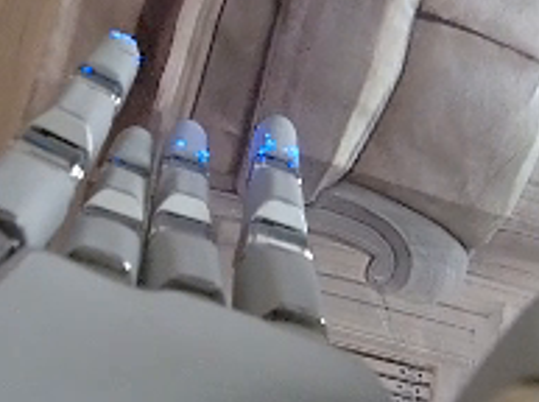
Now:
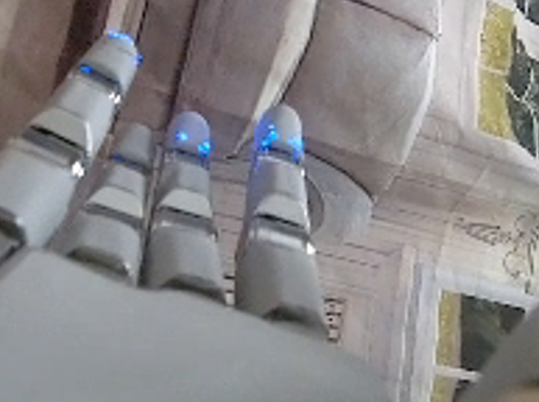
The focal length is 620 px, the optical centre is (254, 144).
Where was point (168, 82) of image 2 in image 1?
[239, 120]
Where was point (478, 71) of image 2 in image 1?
out of view
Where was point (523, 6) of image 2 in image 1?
out of view
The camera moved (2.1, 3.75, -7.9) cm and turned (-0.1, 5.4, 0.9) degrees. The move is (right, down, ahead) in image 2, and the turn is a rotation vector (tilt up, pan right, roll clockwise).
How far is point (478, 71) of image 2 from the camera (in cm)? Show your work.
Same point in image 1: out of view, so can't triangulate
Depth ≈ 70.6 cm
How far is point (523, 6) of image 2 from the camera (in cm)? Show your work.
Same point in image 1: out of view, so can't triangulate
Depth ≈ 82.4 cm
